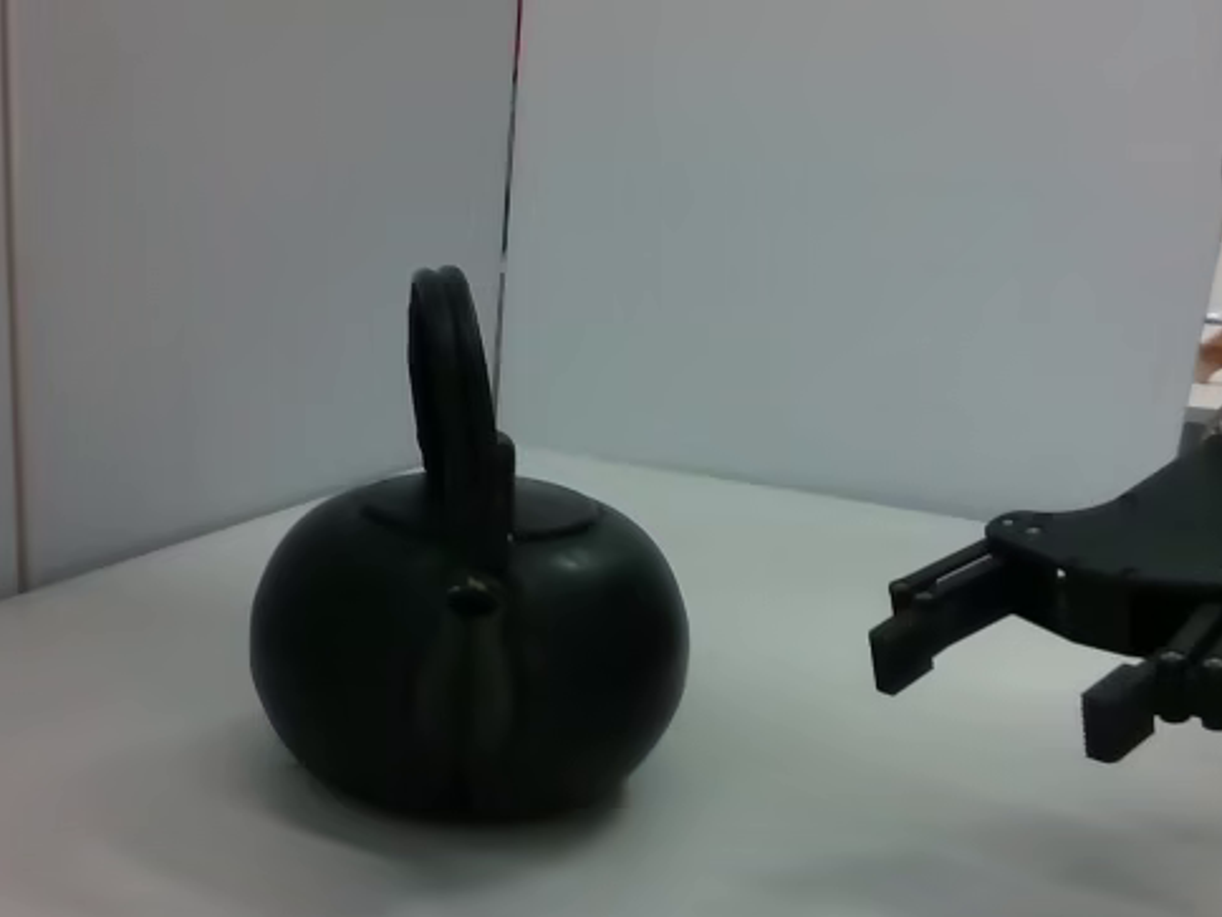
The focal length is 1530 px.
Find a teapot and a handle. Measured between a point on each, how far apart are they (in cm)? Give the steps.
Teapot: pixel (473, 630), depth ~ 40.6 cm
Handle: pixel (465, 453), depth ~ 40.6 cm
Difference in the image plane ~ 4.7 cm
Depth difference = 40.6 - 40.6 = 0.0 cm
Straight-line distance = sqrt(difference in the image plane**2 + depth difference**2) = sqrt(4.7**2 + 0.0**2) = 4.7 cm
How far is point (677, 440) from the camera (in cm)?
90.9
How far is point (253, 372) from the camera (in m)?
0.733
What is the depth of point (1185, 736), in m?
0.551
